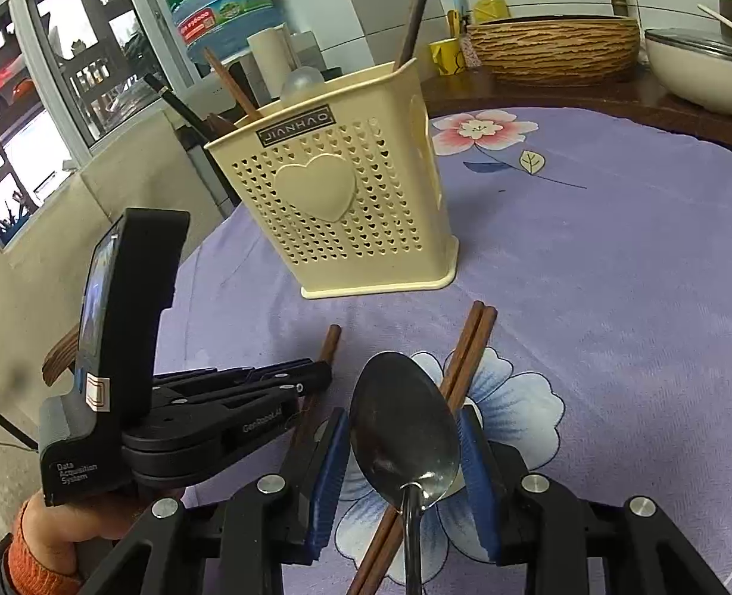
Query: Where along the depth axis is the steel spoon at (404, 427), counting from the camera (metres)?
Result: about 0.107 metres
Query: How far into the scene is the spot at pixel (439, 105), counting from the camera (metres)?
Result: about 0.686 metres
Query: distance from camera to the spot at pixel (703, 271) (metres)?
Result: about 0.171 metres
Query: I want to know how far the spot at pixel (355, 69) is from the camera. [metres]
Result: about 0.809 metres
